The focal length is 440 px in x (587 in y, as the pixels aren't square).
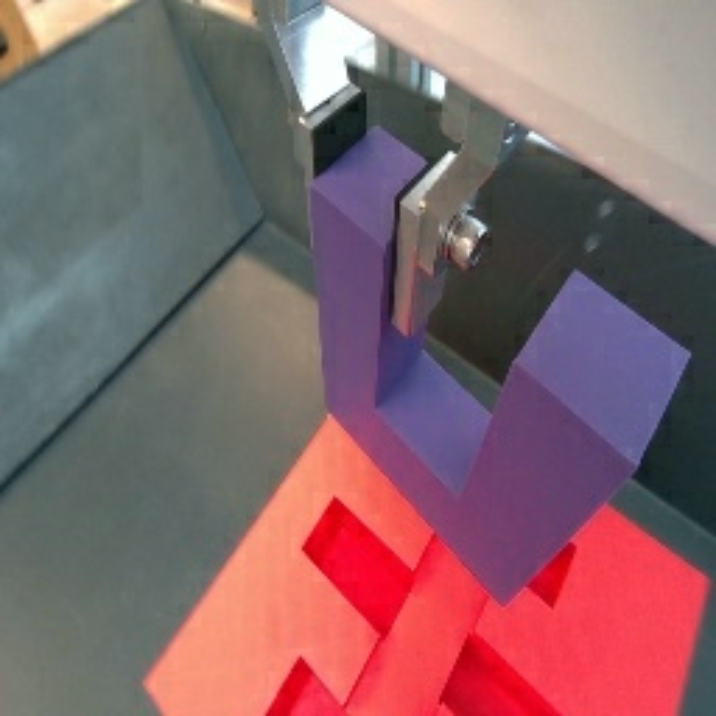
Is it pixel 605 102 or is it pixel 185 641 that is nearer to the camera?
pixel 605 102

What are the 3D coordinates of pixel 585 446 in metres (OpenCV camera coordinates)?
(0.056, 0.016, 0.102)

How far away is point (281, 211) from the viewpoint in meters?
0.477

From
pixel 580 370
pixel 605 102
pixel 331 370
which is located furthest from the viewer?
pixel 331 370

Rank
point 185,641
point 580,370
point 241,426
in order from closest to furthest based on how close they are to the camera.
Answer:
1. point 580,370
2. point 185,641
3. point 241,426

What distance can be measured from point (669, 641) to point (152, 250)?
0.468 meters

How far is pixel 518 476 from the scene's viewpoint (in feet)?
0.418

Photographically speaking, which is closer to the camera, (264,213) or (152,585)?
(152,585)

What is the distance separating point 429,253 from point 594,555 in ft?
0.706

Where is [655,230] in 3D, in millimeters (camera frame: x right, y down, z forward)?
(184, -57, 260)

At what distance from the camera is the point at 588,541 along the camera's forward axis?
0.854 feet

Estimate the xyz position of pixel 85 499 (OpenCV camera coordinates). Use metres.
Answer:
(-0.220, 0.088, 0.359)

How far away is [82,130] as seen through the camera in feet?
1.364

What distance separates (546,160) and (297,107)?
0.218 m

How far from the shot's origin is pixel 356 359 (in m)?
0.168

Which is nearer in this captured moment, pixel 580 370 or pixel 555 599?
pixel 580 370

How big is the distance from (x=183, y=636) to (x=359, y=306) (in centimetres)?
20.0

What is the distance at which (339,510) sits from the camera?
0.980 ft

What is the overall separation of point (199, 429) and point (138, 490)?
0.061 m

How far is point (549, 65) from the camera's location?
6.5 cm

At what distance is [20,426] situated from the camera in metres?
0.375

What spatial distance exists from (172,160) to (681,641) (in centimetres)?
50.4

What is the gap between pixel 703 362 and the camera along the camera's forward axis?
0.888 ft
